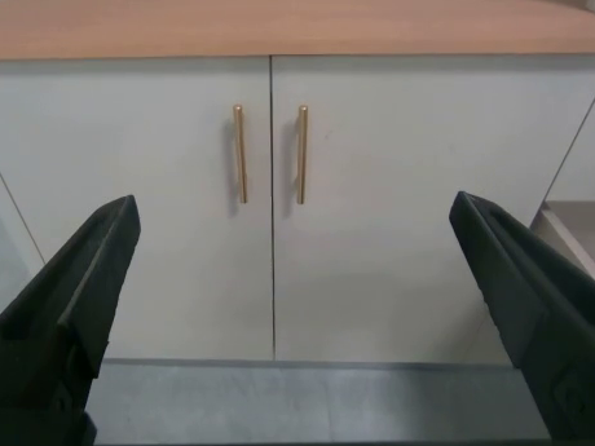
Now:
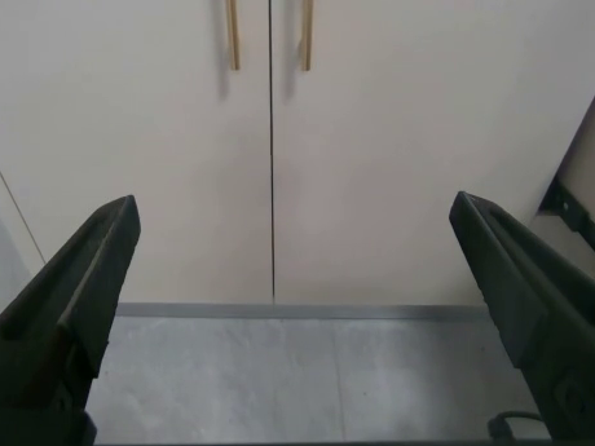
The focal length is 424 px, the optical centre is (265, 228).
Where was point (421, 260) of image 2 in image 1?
[401, 328]
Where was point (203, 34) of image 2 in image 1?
[217, 173]
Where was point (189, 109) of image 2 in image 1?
[204, 222]
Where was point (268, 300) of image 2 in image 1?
[268, 355]
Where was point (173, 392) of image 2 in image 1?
[187, 436]
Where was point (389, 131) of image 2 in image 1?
[371, 238]
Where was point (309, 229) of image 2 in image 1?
[305, 305]
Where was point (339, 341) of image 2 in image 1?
[332, 389]
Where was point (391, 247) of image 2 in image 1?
[375, 319]
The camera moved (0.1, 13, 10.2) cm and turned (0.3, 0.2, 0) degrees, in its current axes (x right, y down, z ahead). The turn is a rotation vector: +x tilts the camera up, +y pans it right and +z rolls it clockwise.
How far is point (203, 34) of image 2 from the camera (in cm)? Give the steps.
Same point in image 1: (217, 173)
Lens distortion: small
Without the rotation = (217, 173) rotated by (-0.3, -0.2, 0) degrees = (216, 175)
Shift in y = 175 - 34 = 141 px
Pixels from centre = 175 - 228 = -53 px
Depth = (focal length * move down - pixels from centre * move ahead) / shift = (424 * 13 - (-53) * 10.2) / 141 = (5512 - (-540.6)) / 141 = 6052.6 / 141 = 42.9 cm
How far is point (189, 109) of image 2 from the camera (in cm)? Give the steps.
Same point in image 1: (204, 222)
Lens distortion: small
Without the rotation = (204, 222) rotated by (-0.3, -0.2, 0) degrees = (202, 224)
Shift in y = 224 - 109 = 115 px
Pixels from centre = 224 - 228 = -4 px
Depth = (focal length * move down - pixels from centre * move ahead) / shift = (424 * 13 - (-4) * 10.2) / 115 = (5512 - (-40.8)) / 115 = 5552.8 / 115 = 48.3 cm
